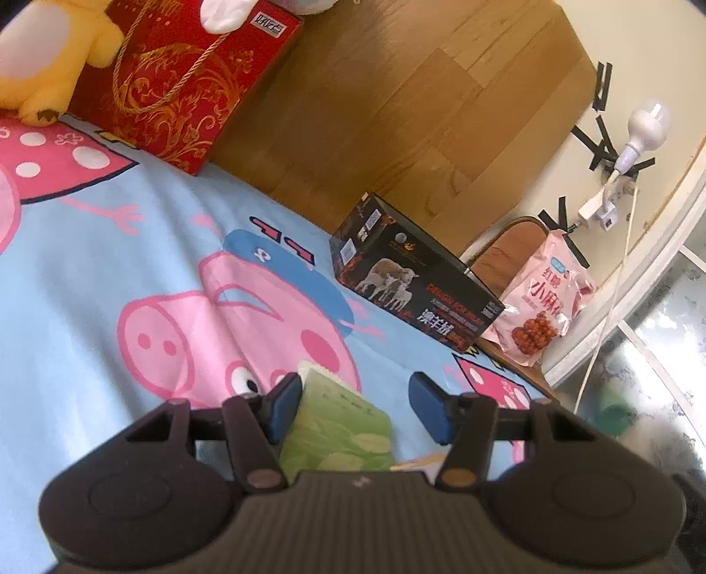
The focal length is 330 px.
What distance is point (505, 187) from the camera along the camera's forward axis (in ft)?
1.502

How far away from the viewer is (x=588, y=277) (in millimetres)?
538

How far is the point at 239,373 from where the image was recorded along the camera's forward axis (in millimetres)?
151

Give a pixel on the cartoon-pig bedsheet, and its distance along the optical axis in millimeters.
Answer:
(110, 274), 135 millimeters

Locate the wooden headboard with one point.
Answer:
[419,102]

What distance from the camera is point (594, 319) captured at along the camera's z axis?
2.197ft

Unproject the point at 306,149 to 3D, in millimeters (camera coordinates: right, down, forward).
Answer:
(-73, -202, 399)

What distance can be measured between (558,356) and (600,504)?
2.721ft

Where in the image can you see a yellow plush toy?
[48, 58]

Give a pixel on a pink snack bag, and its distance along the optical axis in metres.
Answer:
(542, 304), 0.497 metres

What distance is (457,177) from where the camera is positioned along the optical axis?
0.446 meters

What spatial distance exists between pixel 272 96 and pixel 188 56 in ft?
0.489

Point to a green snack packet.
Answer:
(339, 431)

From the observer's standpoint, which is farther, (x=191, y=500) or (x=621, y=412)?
(x=621, y=412)

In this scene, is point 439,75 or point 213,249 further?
point 439,75

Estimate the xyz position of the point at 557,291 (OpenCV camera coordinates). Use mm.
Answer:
(335, -19, 491)

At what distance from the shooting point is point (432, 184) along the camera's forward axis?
454 millimetres

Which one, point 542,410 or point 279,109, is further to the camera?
point 279,109

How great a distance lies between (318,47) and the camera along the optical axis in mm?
316

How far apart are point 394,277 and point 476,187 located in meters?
0.245

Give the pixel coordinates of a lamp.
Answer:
(639,132)

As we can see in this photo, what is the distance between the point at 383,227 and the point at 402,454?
198 millimetres

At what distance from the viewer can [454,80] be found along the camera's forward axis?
0.356 m
